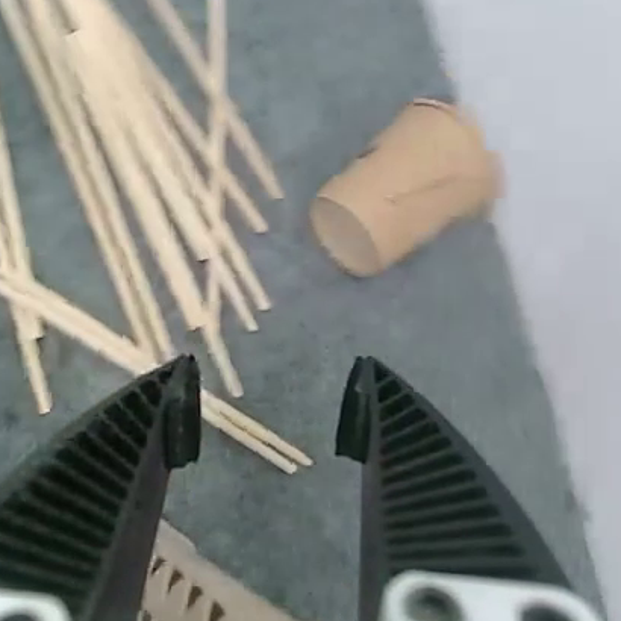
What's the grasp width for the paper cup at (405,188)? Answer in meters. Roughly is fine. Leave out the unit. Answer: 0.06
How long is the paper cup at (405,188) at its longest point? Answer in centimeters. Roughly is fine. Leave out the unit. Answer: 10
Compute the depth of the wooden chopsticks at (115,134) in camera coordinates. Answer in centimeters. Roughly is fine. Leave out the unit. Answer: 33
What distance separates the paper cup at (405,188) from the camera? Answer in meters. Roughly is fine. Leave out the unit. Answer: 0.35
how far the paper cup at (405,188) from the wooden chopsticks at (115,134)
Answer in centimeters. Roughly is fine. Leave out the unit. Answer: 15
